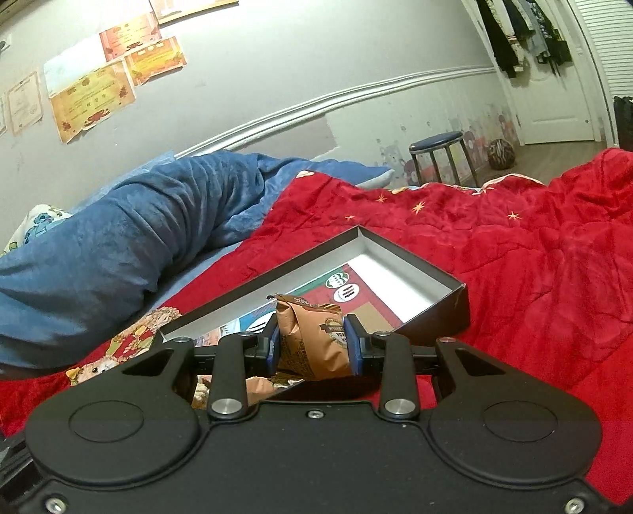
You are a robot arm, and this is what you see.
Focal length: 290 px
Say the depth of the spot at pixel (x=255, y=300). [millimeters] 397 millimeters
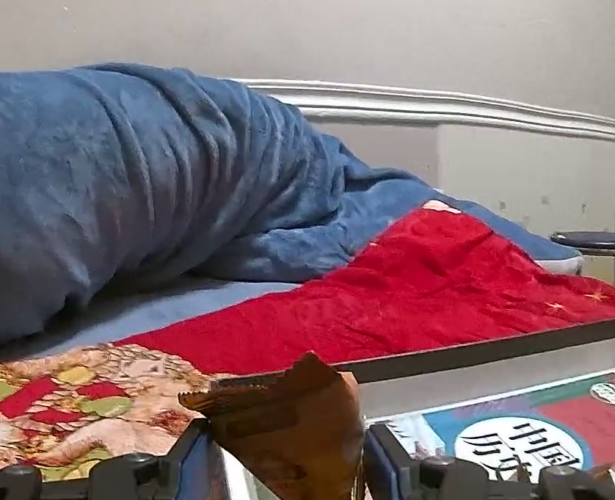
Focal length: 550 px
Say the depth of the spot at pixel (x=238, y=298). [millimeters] 692 millimeters
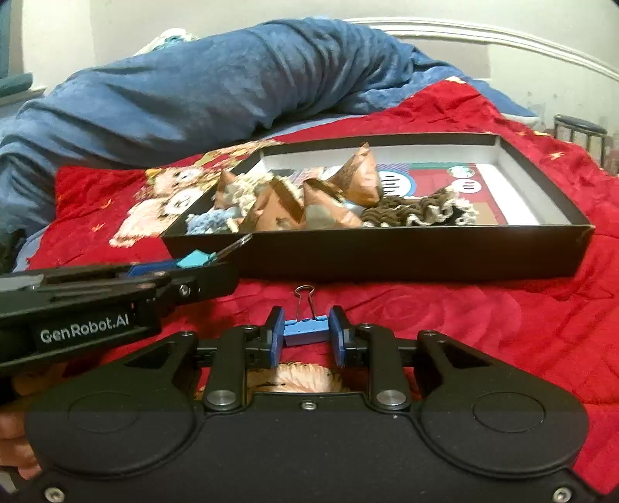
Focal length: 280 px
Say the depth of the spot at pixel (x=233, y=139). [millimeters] 661 millimeters
